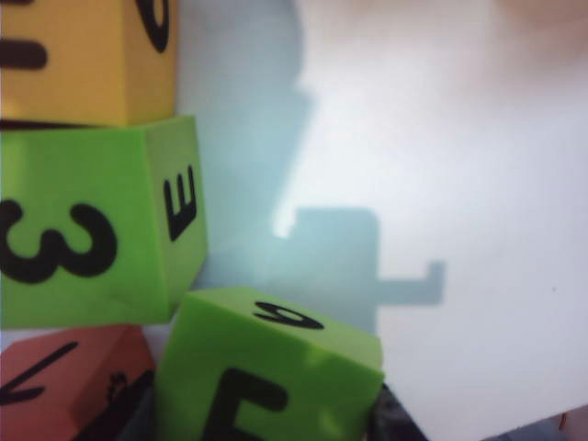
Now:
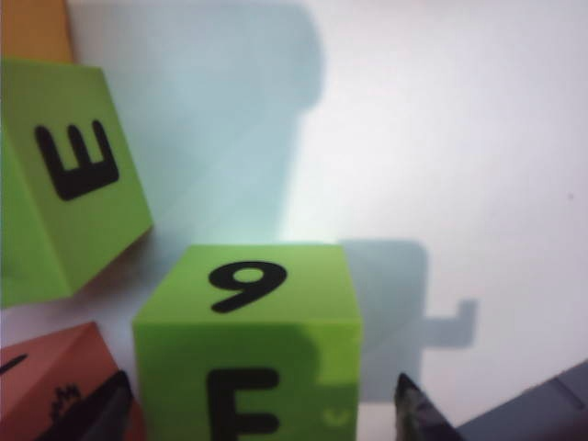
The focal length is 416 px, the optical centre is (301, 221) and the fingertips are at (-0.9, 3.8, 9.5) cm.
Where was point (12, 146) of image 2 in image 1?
[154, 198]
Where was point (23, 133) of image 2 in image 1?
[158, 188]
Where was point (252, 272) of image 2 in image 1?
[293, 315]
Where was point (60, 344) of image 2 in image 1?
[112, 335]
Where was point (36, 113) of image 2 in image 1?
[164, 168]
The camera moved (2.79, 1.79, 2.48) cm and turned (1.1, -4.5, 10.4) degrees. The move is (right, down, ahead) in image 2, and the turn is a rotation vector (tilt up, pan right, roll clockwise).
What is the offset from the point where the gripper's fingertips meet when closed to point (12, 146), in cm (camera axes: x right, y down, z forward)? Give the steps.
In image 1: (154, 198)
Lens distortion: small
With the camera's turn undone = (154, 198) rotated by (-1.1, 4.5, -10.4) degrees = (189, 230)
Parallax in x = 189 - 12 = 177 px
Pixels from centre = 189 - 301 = -112 px
Depth = (focal length * move right - pixels from centre * move ahead) / parallax = (416 * 2.79 - (-112) * 2.48) / 177 = (1160.64 - (-277.76)) / 177 = 1438.4 / 177 = 8.1 cm
Right of the camera = (x - centre x) * depth / focal length = (12 - 301) * 8.1 / 416 = -5.6 cm
Down from the camera = (y - centre y) * depth / focal length = (146 - 221) * 8.1 / 416 = -1.5 cm
Offset = (right, down, depth) - fingertips = (-5.6, -1.5, 8.1) - (-0.9, 3.8, 9.5) = (-4.7, -5.3, -1.4) cm
Would the fingertips close on that exact spot? no
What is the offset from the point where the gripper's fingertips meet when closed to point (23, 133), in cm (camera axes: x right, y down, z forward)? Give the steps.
In image 1: (158, 188)
Lens distortion: small
With the camera's turn undone = (158, 188) rotated by (-1.1, 4.5, -10.4) degrees = (191, 219)
Parallax in x = 191 - 23 = 168 px
Pixels from centre = 191 - 301 = -110 px
Depth = (focal length * move right - pixels from centre * move ahead) / parallax = (416 * 2.79 - (-110) * 2.48) / 168 = (1160.64 - (-272.8)) / 168 = 1433.44 / 168 = 8.5 cm
Right of the camera = (x - centre x) * depth / focal length = (23 - 301) * 8.5 / 416 = -5.7 cm
Down from the camera = (y - centre y) * depth / focal length = (133 - 221) * 8.5 / 416 = -1.8 cm
Offset = (right, down, depth) - fingertips = (-5.7, -1.8, 8.5) - (-0.9, 3.8, 9.5) = (-4.8, -5.6, -1.0) cm
Would the fingertips close on that exact spot? no
